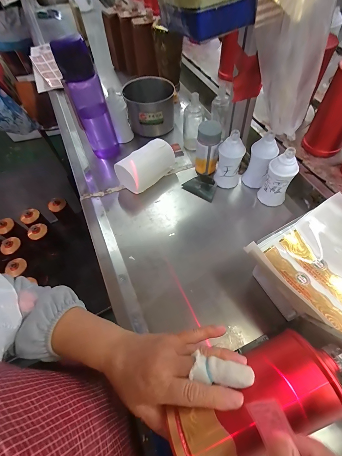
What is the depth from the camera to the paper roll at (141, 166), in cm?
51.7
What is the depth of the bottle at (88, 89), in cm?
50.0
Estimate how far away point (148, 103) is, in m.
0.550
